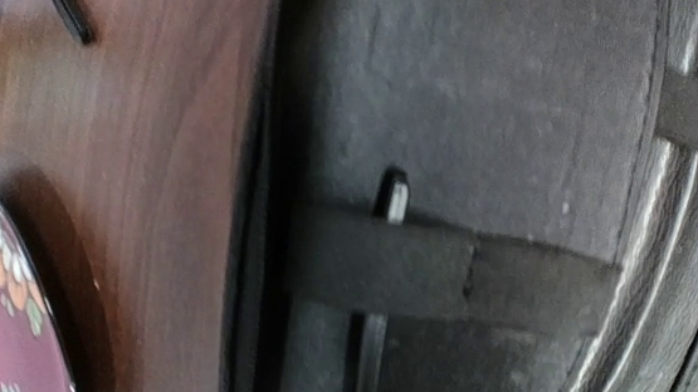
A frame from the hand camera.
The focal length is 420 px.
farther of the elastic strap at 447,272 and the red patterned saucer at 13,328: the red patterned saucer
